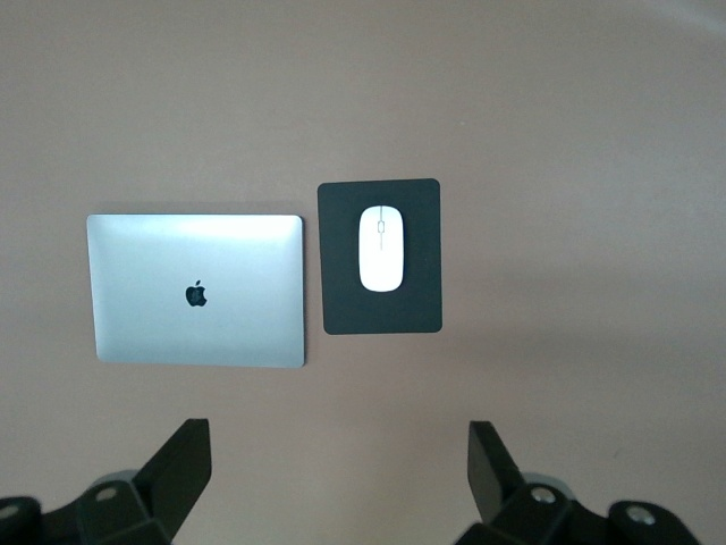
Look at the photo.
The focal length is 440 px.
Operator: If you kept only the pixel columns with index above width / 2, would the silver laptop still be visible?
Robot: no
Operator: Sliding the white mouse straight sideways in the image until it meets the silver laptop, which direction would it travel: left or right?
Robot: left
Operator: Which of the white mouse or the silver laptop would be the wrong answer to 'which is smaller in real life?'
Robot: the silver laptop
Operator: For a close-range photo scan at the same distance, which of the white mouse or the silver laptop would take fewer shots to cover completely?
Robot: the white mouse
